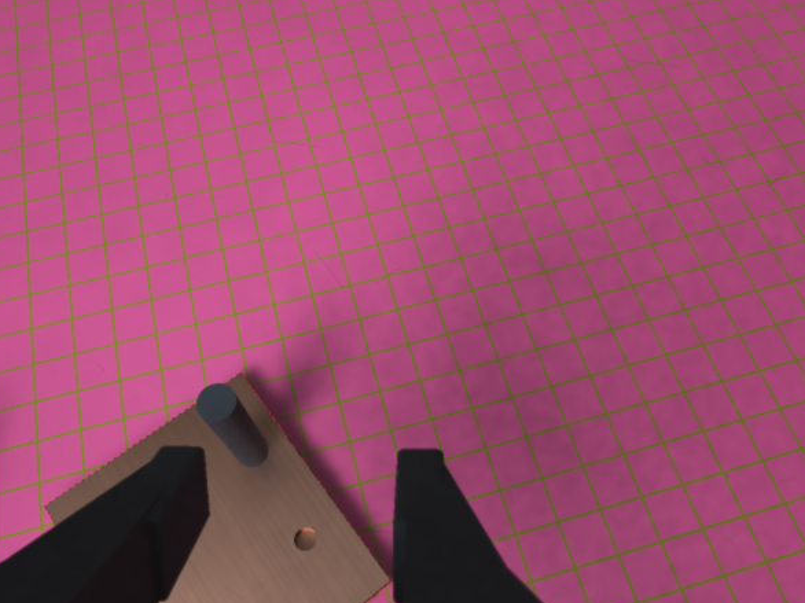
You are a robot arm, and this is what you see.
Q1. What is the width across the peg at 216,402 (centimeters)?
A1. 1

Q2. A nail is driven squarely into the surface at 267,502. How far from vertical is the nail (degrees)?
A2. 0

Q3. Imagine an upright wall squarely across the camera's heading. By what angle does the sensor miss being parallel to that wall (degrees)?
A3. 63

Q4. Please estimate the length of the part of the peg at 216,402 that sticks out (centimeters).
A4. 5

